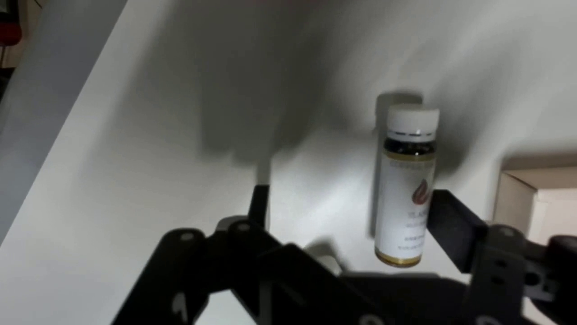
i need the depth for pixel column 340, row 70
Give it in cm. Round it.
16
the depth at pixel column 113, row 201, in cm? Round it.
17
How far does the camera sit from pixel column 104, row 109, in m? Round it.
0.16
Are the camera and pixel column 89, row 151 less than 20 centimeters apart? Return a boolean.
True
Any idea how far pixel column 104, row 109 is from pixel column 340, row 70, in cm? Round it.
11
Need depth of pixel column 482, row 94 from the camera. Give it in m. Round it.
0.16
